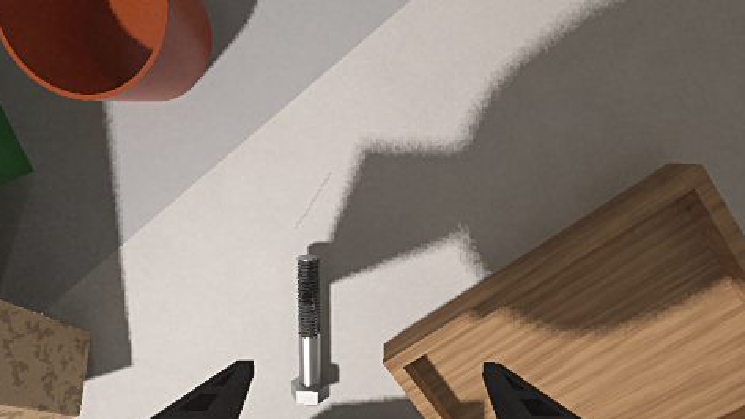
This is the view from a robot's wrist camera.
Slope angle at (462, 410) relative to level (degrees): 0 degrees
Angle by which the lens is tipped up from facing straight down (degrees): 8 degrees
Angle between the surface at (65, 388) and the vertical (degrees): 0 degrees
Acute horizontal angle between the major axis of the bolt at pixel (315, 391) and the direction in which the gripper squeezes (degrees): 89 degrees
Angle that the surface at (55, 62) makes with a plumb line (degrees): 5 degrees
